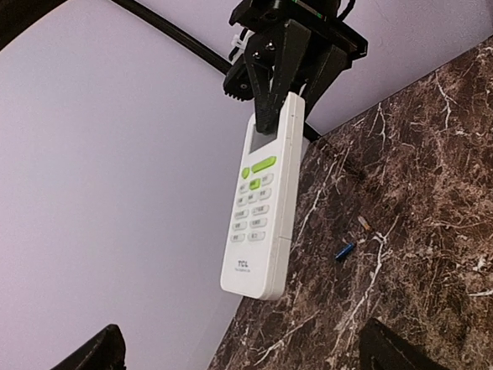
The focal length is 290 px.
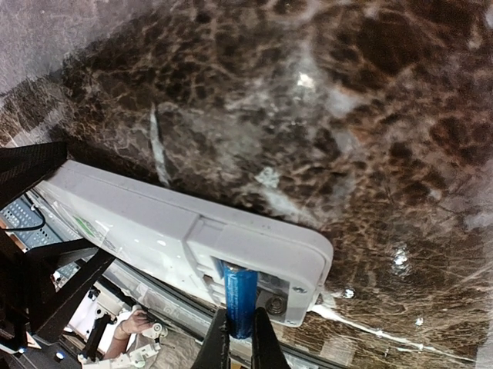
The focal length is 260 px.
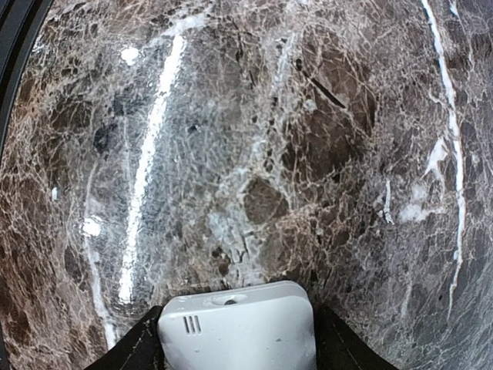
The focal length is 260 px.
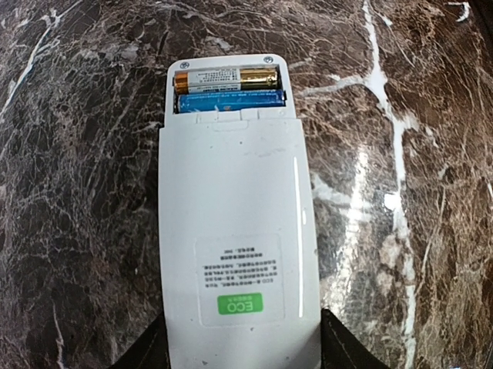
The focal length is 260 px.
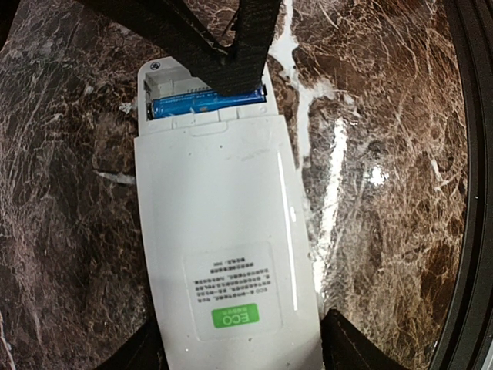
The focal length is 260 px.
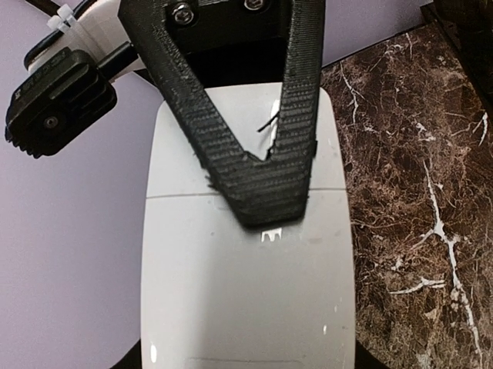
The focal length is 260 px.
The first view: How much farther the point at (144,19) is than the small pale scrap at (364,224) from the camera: thirty-four centimetres.
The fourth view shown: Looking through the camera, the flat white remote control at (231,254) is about eight centimetres away.
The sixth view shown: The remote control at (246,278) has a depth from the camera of six centimetres.
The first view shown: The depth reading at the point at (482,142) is thirty-two centimetres.
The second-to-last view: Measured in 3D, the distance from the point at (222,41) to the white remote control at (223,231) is nine centimetres.
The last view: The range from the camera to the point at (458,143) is twenty-seven centimetres.
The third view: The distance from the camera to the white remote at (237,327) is eight centimetres.
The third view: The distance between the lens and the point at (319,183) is ten centimetres.
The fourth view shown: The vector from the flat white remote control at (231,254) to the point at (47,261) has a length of nine centimetres.
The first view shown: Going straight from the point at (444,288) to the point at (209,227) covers fifty-five centimetres.
